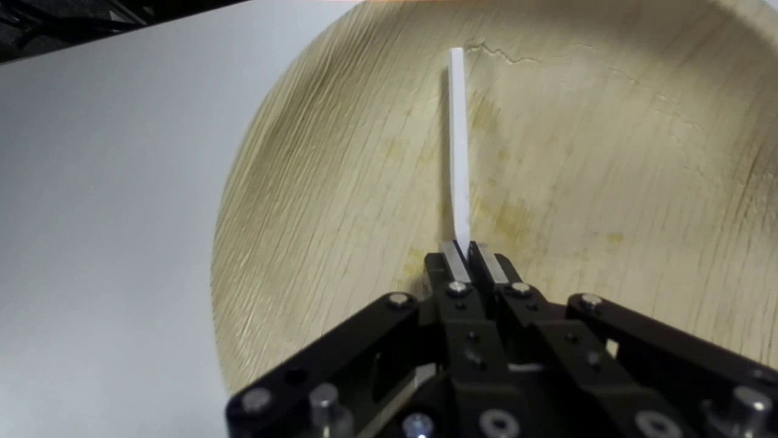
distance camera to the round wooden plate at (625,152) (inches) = 6.8
